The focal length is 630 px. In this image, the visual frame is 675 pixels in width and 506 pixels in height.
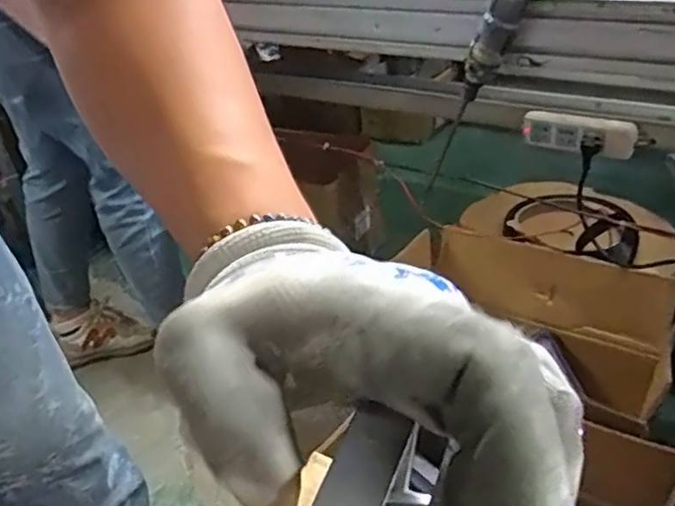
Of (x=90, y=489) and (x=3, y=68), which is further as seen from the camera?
(x=3, y=68)

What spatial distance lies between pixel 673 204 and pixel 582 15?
881mm

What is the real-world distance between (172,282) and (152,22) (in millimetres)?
935

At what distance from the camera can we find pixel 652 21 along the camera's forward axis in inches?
25.20

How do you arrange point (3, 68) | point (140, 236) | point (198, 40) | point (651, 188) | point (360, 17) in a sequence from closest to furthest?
point (198, 40) → point (360, 17) → point (3, 68) → point (140, 236) → point (651, 188)

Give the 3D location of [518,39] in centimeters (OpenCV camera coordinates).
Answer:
(21.1, -24.9, 73.9)

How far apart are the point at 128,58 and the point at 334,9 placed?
0.634 m

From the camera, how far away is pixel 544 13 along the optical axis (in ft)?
2.291

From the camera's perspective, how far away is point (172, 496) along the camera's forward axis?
1.055 m

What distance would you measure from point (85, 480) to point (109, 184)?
25.39 inches

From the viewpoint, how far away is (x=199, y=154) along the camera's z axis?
0.252 meters

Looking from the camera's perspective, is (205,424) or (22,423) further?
(22,423)

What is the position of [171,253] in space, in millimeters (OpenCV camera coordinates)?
(-312, 1, 1191)

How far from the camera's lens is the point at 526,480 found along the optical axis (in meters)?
0.127

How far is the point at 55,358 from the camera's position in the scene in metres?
0.560

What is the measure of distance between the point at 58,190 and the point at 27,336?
0.774 meters

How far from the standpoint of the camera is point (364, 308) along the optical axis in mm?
164

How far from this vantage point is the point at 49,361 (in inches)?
21.55

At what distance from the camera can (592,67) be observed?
2.337ft

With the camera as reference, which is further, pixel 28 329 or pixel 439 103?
pixel 439 103

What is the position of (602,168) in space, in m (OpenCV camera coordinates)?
(0.665, -0.212, 1.590)

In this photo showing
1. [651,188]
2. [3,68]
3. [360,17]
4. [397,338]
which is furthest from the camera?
[651,188]

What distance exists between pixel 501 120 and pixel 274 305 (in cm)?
103.2
